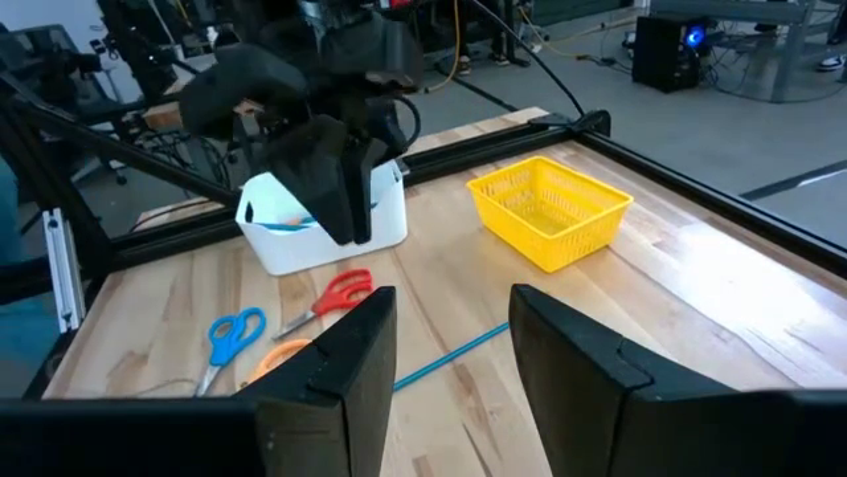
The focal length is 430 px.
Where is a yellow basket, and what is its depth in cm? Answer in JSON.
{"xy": [548, 207], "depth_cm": 54.1}
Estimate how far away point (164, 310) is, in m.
0.496
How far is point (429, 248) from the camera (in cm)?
52.0
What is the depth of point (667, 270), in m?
0.423
